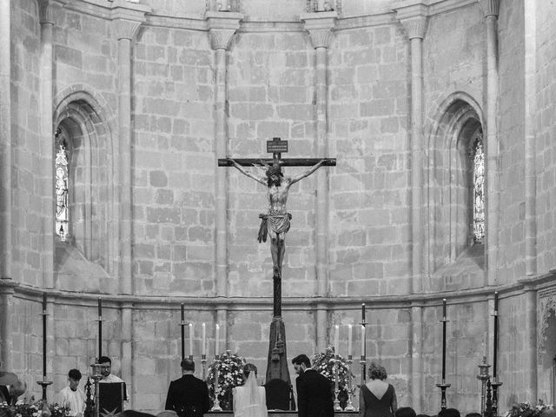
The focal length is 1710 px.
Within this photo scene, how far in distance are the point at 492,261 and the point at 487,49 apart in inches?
157

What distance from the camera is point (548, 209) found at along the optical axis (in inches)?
1141

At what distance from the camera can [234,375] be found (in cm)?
2647

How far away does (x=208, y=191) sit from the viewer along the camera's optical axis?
33281 millimetres

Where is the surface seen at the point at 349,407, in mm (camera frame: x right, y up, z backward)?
(1087, -3024, -25875)

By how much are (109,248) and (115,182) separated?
4.16 feet

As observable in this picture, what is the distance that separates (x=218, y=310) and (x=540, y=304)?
677cm

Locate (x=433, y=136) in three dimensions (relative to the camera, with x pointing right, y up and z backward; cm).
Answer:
(298, 138, -3281)

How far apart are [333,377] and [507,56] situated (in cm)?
767

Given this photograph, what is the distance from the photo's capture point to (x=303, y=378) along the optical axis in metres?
21.0

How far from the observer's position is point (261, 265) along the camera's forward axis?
109 ft

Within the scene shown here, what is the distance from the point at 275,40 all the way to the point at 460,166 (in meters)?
4.43

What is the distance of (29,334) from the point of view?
98.9 feet

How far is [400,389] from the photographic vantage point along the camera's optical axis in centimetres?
3234

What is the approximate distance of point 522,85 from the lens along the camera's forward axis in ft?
99.0

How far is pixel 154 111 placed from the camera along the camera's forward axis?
108 feet

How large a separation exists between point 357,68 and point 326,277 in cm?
417

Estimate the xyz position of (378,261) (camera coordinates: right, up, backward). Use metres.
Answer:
(1.94, -1.02, -33.00)
